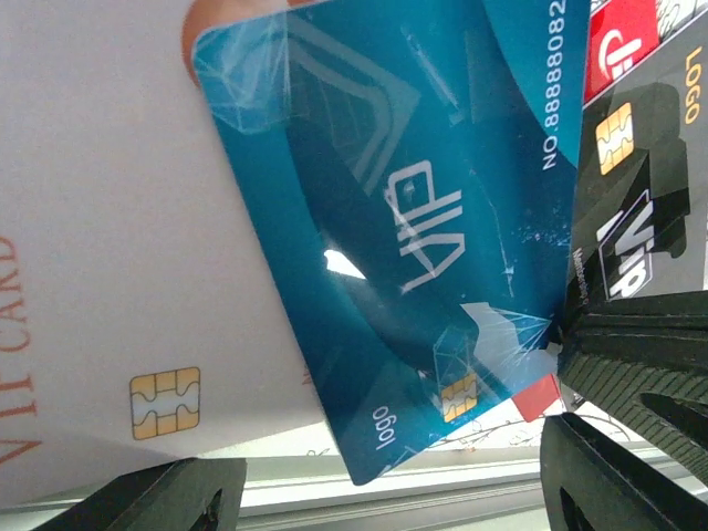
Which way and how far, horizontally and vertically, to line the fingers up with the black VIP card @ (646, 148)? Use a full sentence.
In the wrist camera view, aligning the jaws with the black VIP card @ (646, 148) takes a move of 4.8cm right and 5.3cm up.

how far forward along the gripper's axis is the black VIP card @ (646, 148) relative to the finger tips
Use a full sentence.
Along the gripper's pointing direction, the black VIP card @ (646, 148) lies ahead of the fingertips by 2.2cm.

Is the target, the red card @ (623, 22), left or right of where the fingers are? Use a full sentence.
To center on the red card @ (623, 22), the arm must translate right.

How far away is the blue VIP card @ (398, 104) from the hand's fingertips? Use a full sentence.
Right now, the blue VIP card @ (398, 104) is 6.5cm from the gripper tips.

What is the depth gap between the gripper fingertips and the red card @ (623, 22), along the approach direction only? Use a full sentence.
In the pointing direction, the distance still to close between the jaws and the red card @ (623, 22) is 1.3cm.

